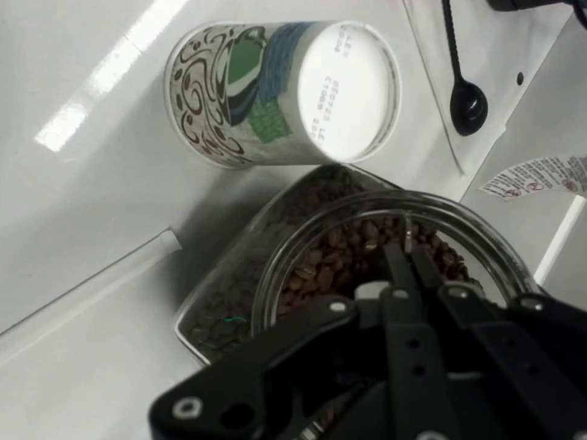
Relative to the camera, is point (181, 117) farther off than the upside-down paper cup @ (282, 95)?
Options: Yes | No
Yes
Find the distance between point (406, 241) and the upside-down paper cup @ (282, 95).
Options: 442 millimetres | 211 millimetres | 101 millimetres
101 millimetres
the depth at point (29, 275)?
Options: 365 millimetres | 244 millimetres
244 millimetres
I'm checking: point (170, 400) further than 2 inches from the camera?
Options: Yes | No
Yes
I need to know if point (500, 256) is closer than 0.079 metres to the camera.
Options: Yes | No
No
